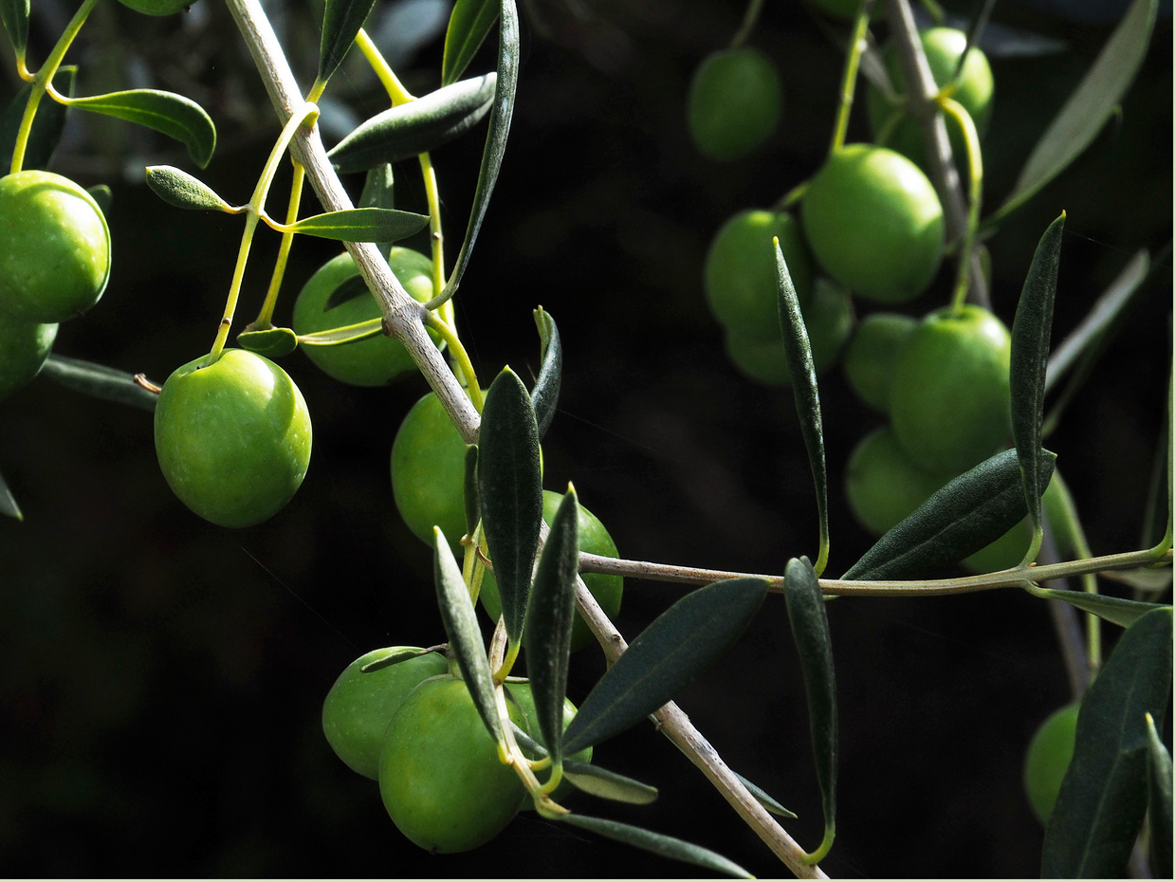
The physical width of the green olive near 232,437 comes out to 0.8 inches.
